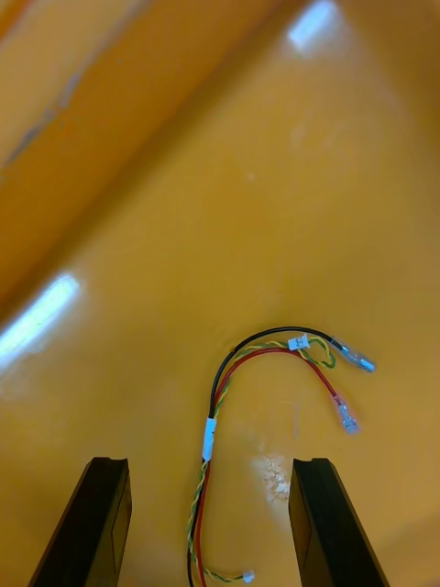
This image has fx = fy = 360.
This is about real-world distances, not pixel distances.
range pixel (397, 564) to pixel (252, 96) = 0.246 metres
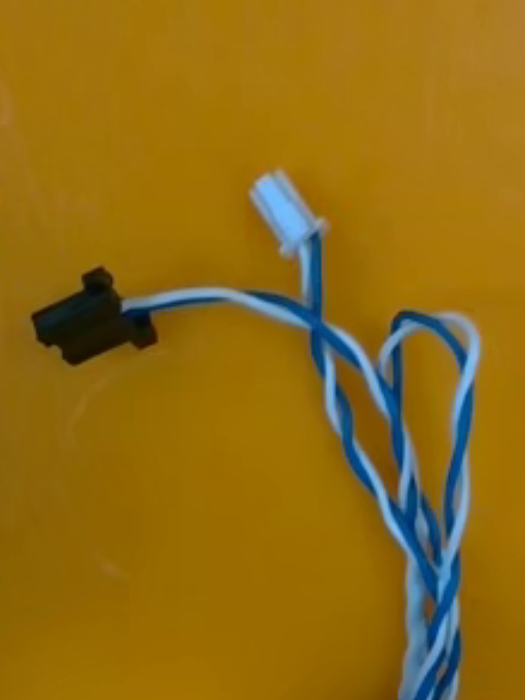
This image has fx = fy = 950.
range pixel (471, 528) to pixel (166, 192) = 0.055 metres
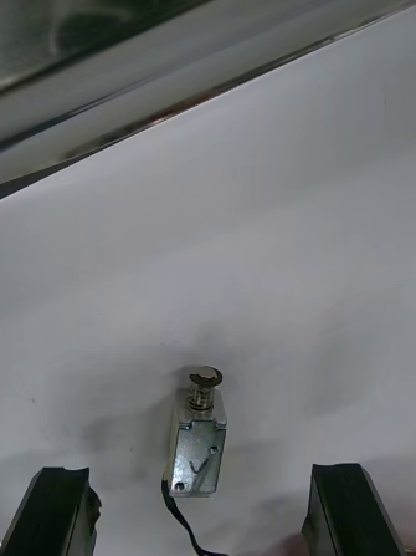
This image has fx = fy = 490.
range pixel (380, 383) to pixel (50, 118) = 0.091 metres
